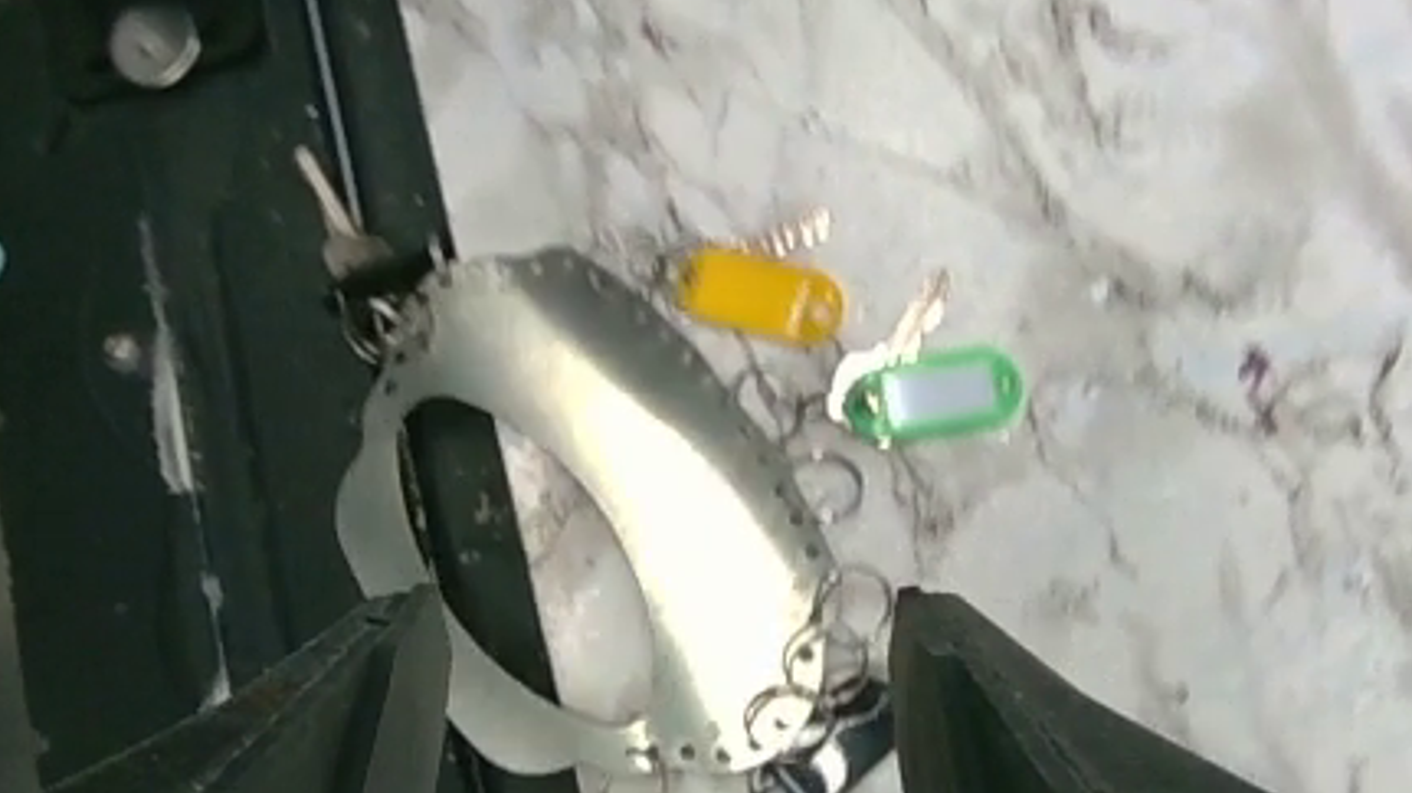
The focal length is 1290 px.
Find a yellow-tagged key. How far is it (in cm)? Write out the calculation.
Position in the image: (738, 290)
Endpoints: (676, 275), (844, 317)
Span in the image = √((844 - 676)² + (317 - 275)²) = 173 px
Physical span ≈ 5.0 cm
Depth = focal length · physical span / span in the image = 1290 · 5.0 / 173 = 37.3 cm
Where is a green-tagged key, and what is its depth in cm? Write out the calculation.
Position in the image: (948, 394)
Endpoints: (842, 412), (1023, 381)
Span in the image = √((1023 - 842)² + (412 - 381)²) = 184 px
Physical span ≈ 5.1 cm
Depth = focal length · physical span / span in the image = 1290 · 5.1 / 184 = 35.8 cm
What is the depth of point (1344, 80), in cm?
36.2
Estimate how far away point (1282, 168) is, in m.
0.36
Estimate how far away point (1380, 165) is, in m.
0.36
